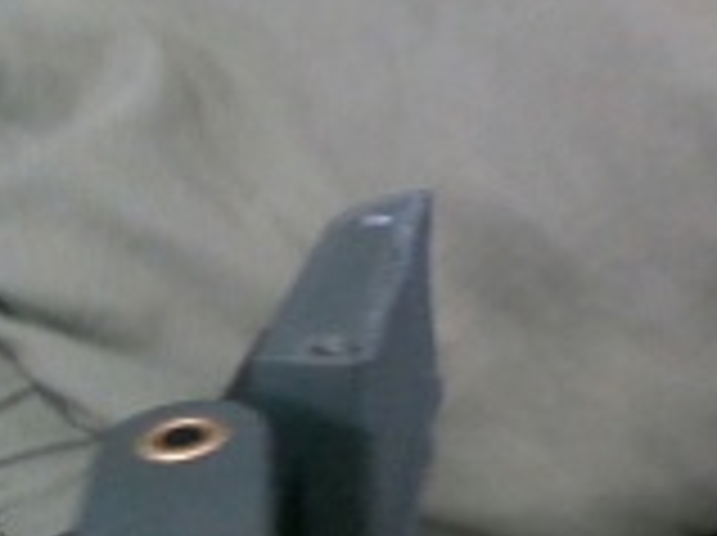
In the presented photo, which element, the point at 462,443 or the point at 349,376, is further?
the point at 462,443

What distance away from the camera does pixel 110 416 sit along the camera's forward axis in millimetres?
126

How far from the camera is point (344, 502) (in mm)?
73

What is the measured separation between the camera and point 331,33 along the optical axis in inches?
6.31

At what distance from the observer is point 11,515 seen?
12.3cm

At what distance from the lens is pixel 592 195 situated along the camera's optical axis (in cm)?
12.3

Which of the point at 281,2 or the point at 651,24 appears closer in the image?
the point at 651,24

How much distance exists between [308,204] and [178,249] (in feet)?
0.059

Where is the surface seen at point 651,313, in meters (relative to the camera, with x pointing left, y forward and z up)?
(-0.035, 0.113, -0.005)

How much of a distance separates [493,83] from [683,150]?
31 mm

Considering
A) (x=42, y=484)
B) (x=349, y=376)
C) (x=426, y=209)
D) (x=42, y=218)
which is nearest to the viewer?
(x=349, y=376)

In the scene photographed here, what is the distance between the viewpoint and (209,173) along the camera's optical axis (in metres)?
0.147

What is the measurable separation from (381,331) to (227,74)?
97 mm

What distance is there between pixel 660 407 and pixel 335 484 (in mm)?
47

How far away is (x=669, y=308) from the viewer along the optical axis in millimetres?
113

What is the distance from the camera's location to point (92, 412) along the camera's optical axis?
0.418 feet

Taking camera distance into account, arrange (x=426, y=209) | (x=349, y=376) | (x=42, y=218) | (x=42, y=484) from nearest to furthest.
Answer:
(x=349, y=376) < (x=426, y=209) < (x=42, y=484) < (x=42, y=218)

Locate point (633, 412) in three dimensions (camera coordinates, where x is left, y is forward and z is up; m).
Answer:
(-0.030, 0.106, -0.016)

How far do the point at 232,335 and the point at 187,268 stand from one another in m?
0.012

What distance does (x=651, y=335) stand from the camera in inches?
4.40

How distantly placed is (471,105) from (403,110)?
0.011 m

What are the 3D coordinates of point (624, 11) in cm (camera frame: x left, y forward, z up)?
(-3.9, 13.9, 3.8)

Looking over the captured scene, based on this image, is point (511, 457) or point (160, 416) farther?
point (511, 457)
